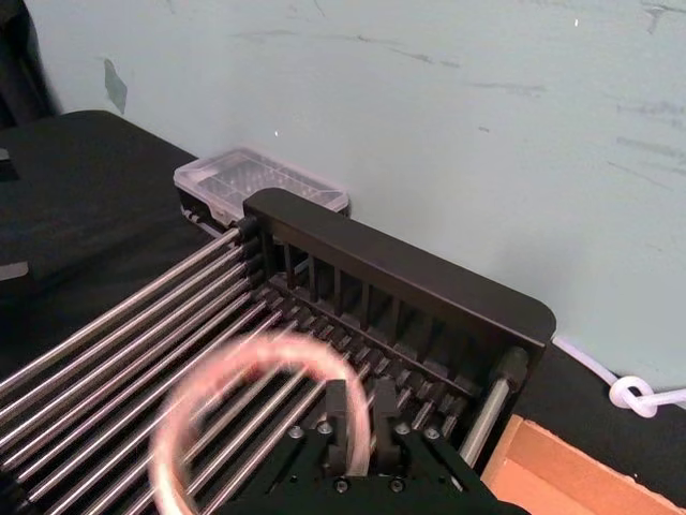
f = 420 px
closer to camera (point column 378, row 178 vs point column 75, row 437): point column 75, row 437
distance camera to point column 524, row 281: 31.3 centimetres
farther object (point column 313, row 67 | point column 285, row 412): point column 313, row 67
